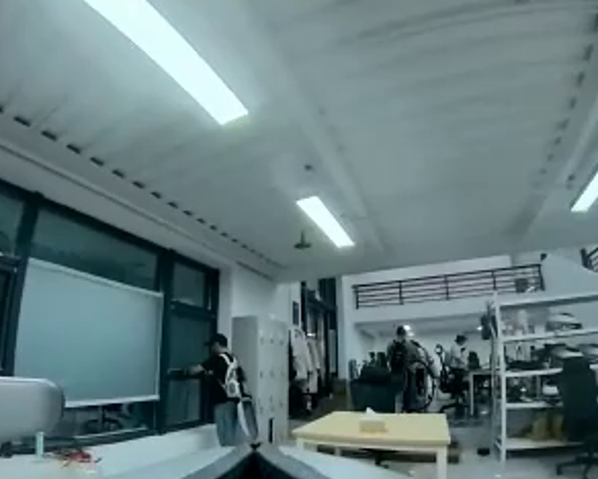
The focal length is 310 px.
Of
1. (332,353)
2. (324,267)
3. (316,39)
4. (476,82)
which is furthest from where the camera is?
(332,353)

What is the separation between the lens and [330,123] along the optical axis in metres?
2.269

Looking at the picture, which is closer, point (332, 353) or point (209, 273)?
point (209, 273)

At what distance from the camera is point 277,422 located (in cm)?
369.3

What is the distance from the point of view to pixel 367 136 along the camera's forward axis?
2.397 m

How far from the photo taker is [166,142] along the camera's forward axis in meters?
2.296

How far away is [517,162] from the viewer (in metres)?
2.604

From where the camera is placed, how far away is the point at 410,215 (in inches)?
142.86

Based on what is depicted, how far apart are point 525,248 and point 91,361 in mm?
5489

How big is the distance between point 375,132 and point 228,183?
1386 mm

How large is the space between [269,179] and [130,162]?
125.1cm

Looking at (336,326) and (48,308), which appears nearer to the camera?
(48,308)

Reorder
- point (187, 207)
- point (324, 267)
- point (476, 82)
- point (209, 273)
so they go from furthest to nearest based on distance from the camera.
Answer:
point (324, 267)
point (209, 273)
point (187, 207)
point (476, 82)

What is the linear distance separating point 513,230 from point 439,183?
1815 millimetres

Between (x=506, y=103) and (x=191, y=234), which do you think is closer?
(x=506, y=103)

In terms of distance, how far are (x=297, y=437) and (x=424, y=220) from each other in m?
2.897

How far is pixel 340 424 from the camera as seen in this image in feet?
6.732

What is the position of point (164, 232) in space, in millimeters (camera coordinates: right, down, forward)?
(-1437, -107, 3178)

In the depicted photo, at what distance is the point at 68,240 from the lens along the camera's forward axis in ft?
8.012

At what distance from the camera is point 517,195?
3.109m

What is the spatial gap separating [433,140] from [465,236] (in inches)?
88.84

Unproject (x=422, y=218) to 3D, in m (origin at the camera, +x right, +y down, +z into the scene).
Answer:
(1.468, -0.277, 3.670)

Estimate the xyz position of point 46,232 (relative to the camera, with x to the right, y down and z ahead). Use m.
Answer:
(-2.208, -0.144, 2.243)
